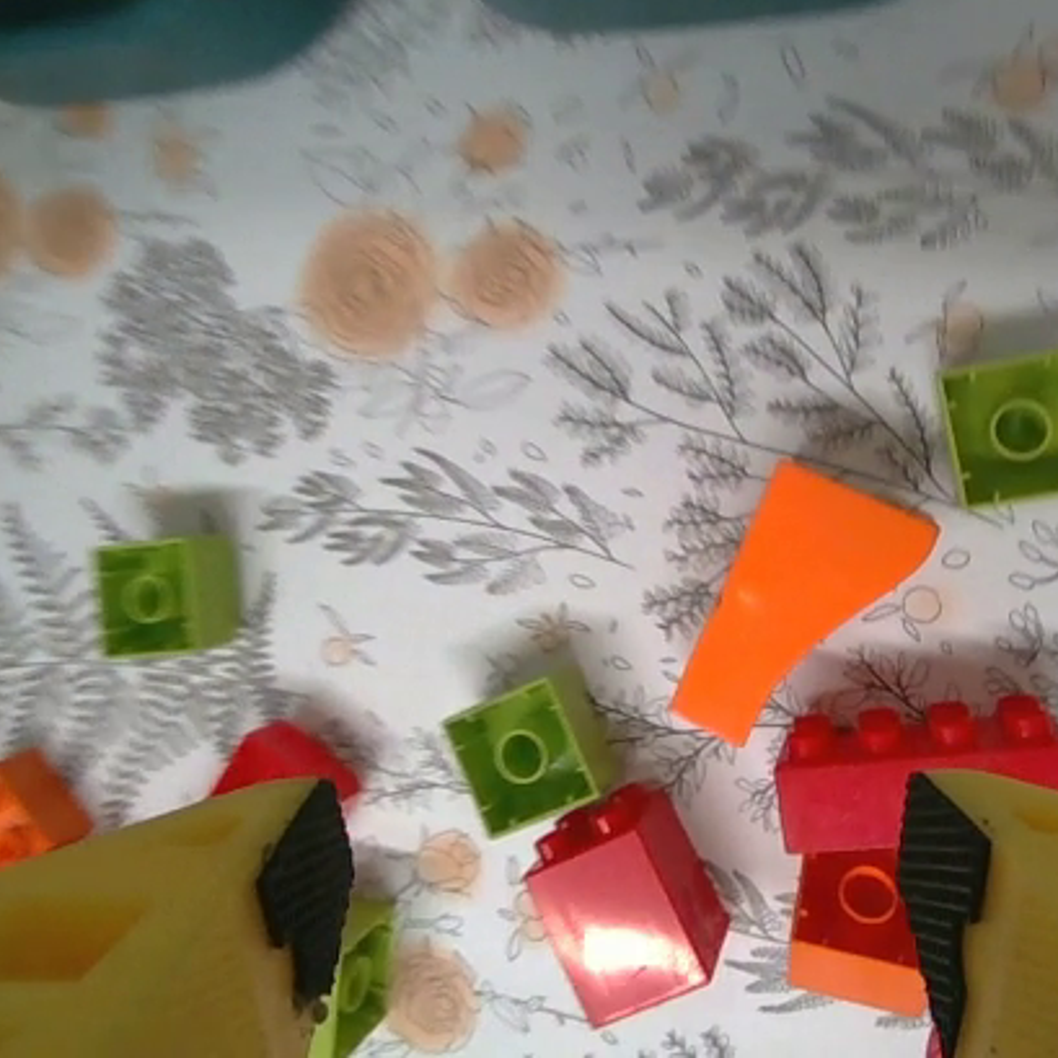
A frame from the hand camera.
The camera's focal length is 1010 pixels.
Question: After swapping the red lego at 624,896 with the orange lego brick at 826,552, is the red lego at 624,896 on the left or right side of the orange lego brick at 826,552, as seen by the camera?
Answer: right

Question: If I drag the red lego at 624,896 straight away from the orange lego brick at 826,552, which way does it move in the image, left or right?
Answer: left

